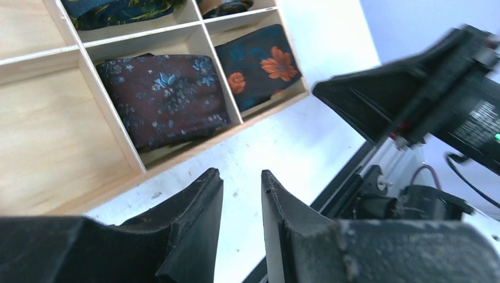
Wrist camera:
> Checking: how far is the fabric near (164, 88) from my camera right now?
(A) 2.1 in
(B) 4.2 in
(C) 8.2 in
C
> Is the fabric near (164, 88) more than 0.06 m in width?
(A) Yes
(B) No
A
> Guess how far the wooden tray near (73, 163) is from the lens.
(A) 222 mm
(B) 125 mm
A
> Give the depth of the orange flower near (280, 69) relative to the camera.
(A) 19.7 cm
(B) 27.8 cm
B
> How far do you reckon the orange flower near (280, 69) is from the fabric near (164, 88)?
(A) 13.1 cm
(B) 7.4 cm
A
